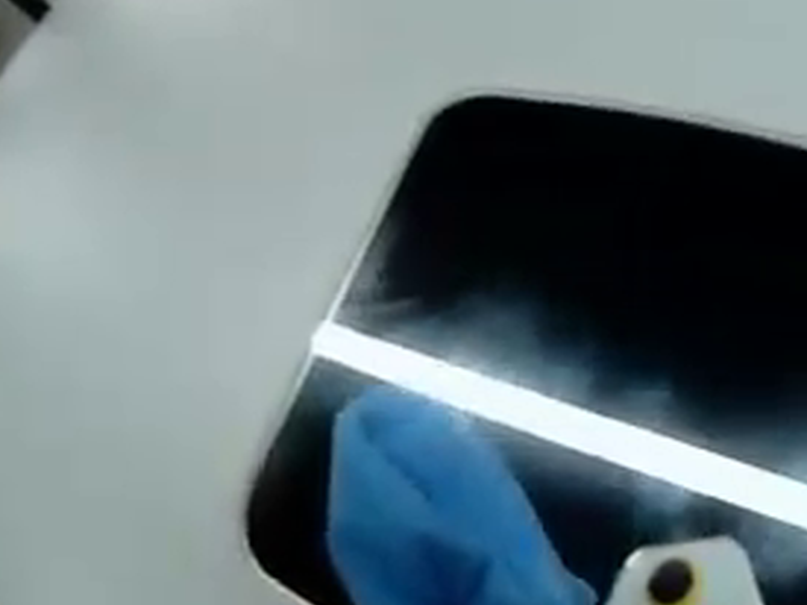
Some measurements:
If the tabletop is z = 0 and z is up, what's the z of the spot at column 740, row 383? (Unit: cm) Roughly 0.0 cm
